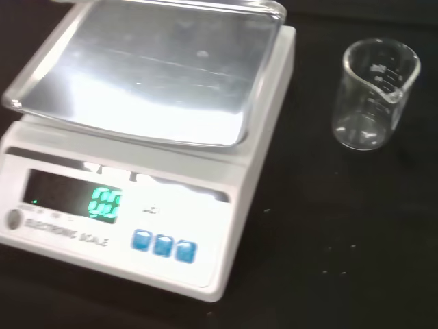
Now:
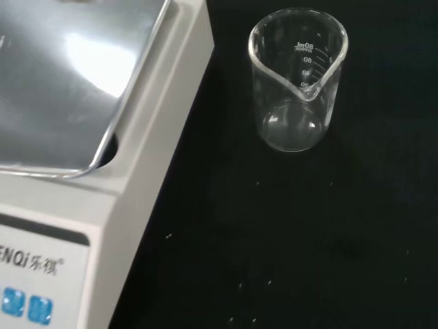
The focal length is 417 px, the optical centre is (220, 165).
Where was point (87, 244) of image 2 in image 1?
[228, 201]
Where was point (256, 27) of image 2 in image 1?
[348, 50]
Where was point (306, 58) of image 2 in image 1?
[377, 77]
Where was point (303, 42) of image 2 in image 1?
[377, 64]
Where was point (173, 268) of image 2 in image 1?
[274, 233]
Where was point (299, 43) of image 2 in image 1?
[374, 65]
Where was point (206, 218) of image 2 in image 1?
[296, 197]
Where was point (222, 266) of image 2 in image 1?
[313, 233]
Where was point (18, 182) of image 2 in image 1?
[170, 155]
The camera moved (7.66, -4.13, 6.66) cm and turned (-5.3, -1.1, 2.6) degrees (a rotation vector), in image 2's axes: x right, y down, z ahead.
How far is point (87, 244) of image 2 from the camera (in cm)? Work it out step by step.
Same point in image 1: (228, 201)
Lens distortion: small
With the camera's turn undone = (228, 201) rotated by (5.3, 1.1, -2.6) degrees = (237, 162)
Parallax in x = 237 - 87 = 150 px
Pixels from centre = 237 - 220 = 17 px
Depth = (focal length × move right - pixels from centre × move ahead) / parallax = (417 × 7.66 - 17 × 6.66) / 150 = (3194.22 - 113.22) / 150 = 3081 / 150 = 20.5 cm
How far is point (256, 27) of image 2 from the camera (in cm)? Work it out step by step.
Same point in image 1: (348, 50)
Lens distortion: small
With the camera's turn undone = (348, 50) rotated by (5.3, 1.1, -2.6) degrees = (355, 0)
Parallax in x = 355 - 256 = 99 px
Pixels from centre = 355 - 220 = 135 px
Depth = (focal length × move right - pixels from centre × move ahead) / parallax = (417 × 7.66 - 135 × 6.66) / 99 = (3194.22 - 899.1) / 99 = 2295.12 / 99 = 23.2 cm
